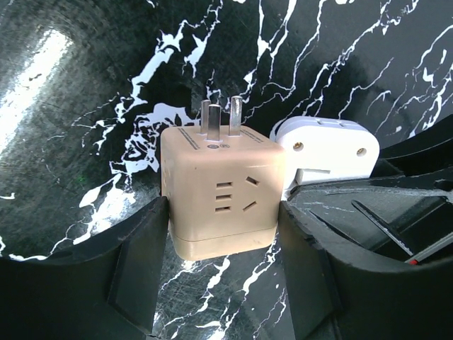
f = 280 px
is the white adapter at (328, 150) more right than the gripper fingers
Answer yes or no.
yes
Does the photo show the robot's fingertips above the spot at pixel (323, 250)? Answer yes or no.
yes
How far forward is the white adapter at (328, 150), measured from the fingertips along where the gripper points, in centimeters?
roughly 2.3 centimeters
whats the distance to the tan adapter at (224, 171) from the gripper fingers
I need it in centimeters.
roughly 3.2 centimeters
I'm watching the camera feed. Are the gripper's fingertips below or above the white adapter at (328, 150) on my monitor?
below
